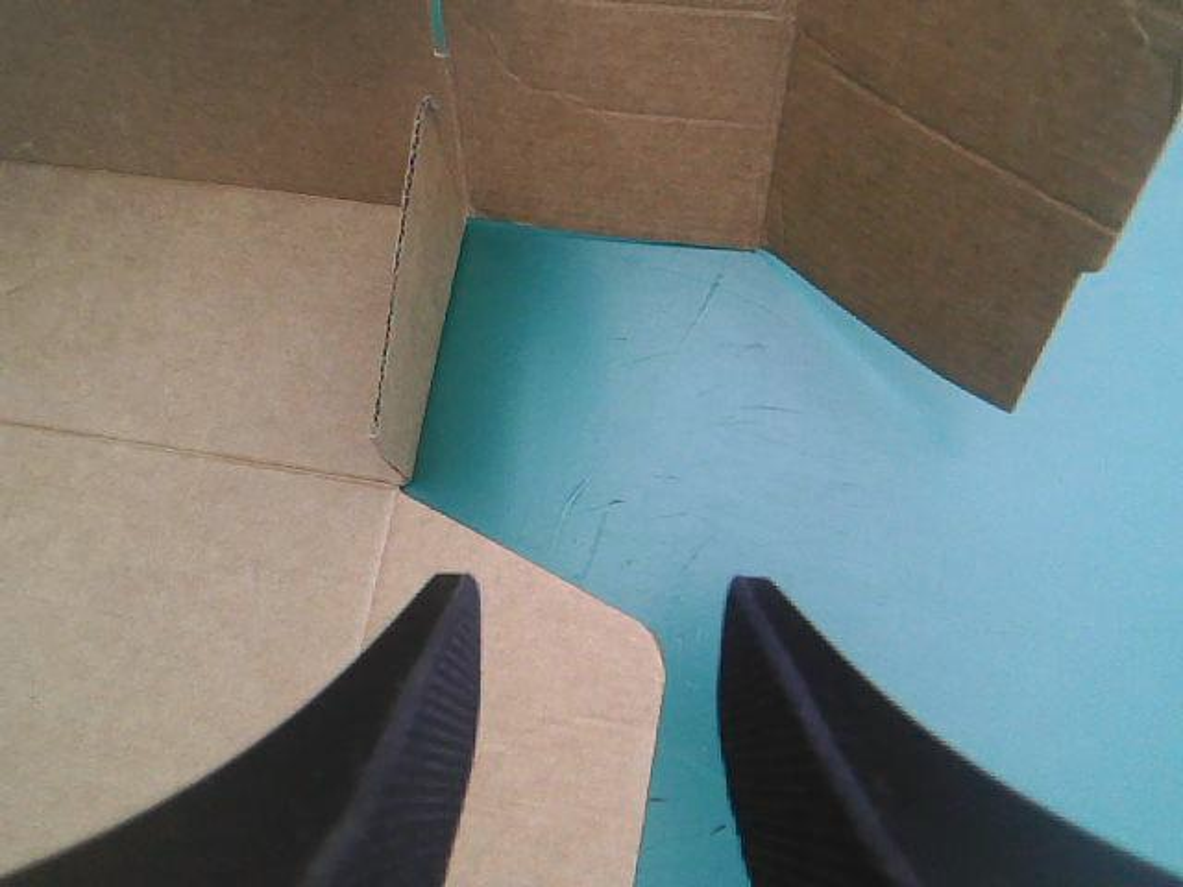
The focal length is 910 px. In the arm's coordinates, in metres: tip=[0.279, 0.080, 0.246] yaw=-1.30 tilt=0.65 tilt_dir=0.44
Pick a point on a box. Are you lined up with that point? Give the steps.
Box: pixel (224, 557)
Spot straight below the gripper: (656, 650)
Offset right in the image: about -0.144 m
Offset up in the image: about 0.028 m
Image right, in the arm's axes = (cos(yaw), sin(yaw)) = (cos(-1.30), sin(-1.30)) = (0.267, -0.964)
Image up, in the arm's axes = (-sin(yaw), cos(yaw)) = (0.964, 0.267)
Move = offset right * image right + offset up * image up = -0.144 * (0.267, -0.964) + 0.028 * (0.964, 0.267) = (-0.011, 0.146) m
Target = tip + move = (0.279, 0.080) + (-0.011, 0.146) = (0.268, 0.226) m
Length of the move = sqrt((-0.011)^2 + 0.146^2) = 0.146 m
Lined up (within 0.02 m)? 0.146 >= 0.02, so no
